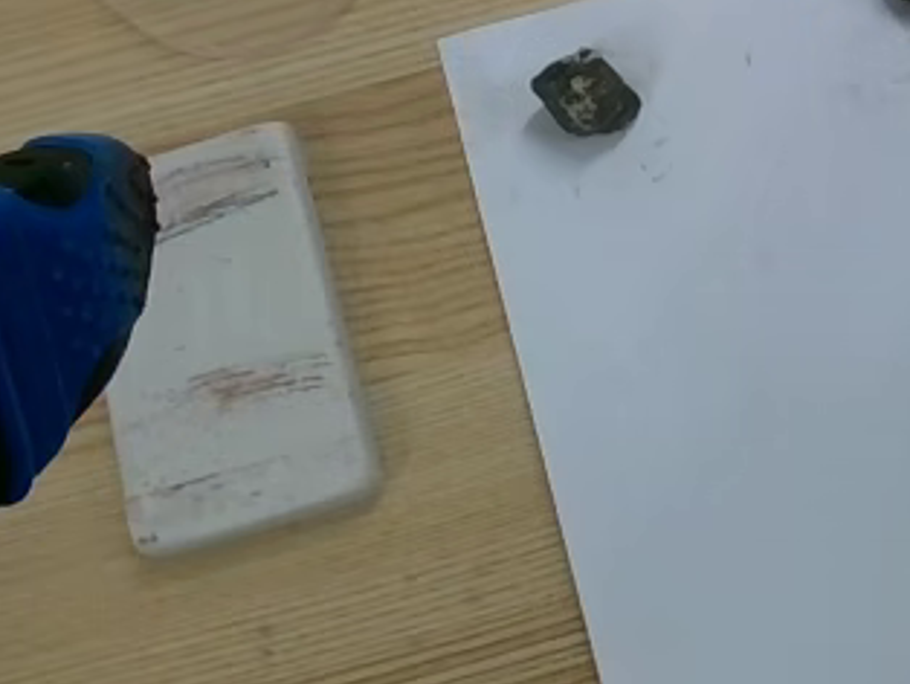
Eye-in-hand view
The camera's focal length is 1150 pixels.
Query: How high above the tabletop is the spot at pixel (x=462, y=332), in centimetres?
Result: 0.0 centimetres.
